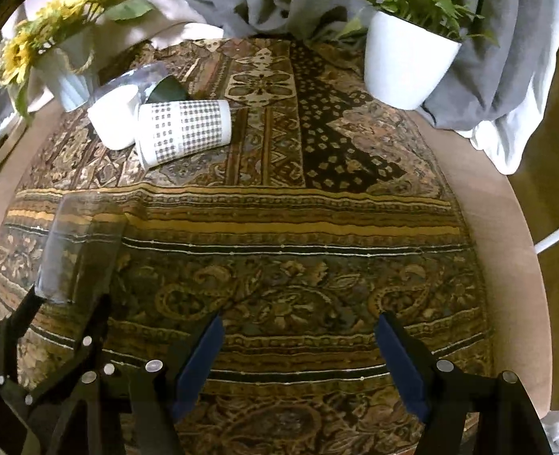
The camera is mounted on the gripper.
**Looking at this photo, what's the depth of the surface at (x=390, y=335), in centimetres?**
Looks like 8.7 centimetres.

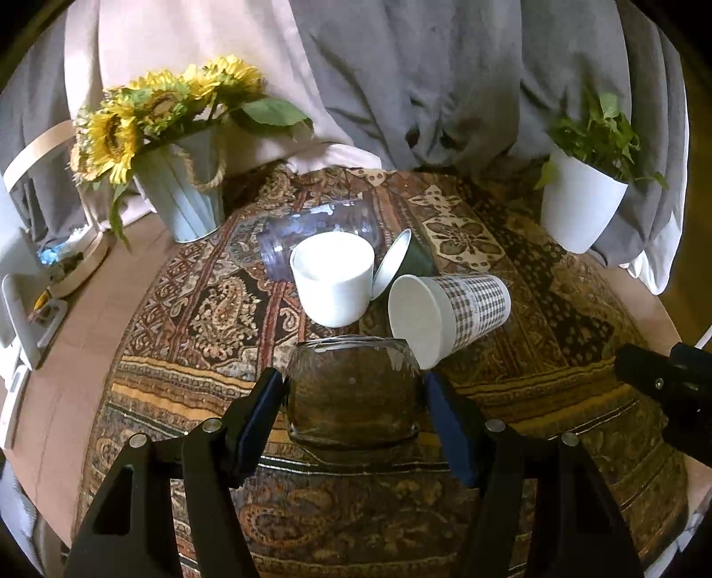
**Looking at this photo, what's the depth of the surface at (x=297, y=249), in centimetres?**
Looks like 22.7 centimetres.

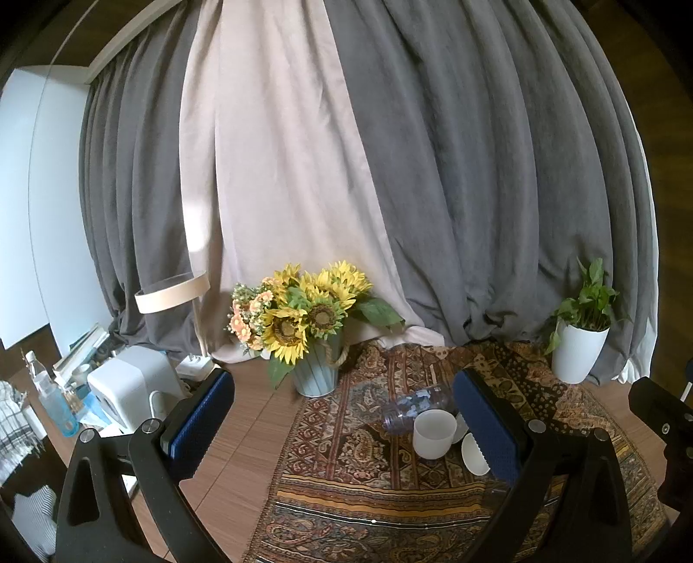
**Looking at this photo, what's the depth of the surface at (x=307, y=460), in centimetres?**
Looks like 38.3 centimetres.

